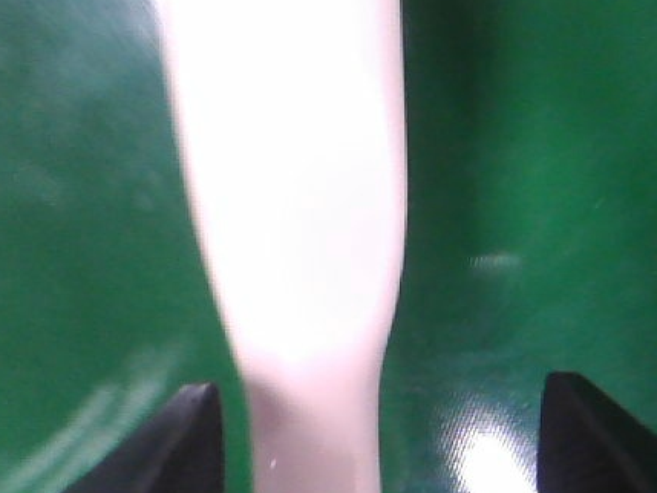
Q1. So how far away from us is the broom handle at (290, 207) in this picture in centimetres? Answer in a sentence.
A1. The distance between the lens and the broom handle at (290, 207) is 13.0 centimetres.

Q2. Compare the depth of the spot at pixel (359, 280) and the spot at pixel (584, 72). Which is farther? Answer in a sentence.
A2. For the spot at pixel (359, 280) versus the spot at pixel (584, 72), the deeper object is the spot at pixel (584, 72).

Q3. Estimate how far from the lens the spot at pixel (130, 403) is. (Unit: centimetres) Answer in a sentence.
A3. Seen from the camera, the spot at pixel (130, 403) lies at a depth of 21.3 centimetres.

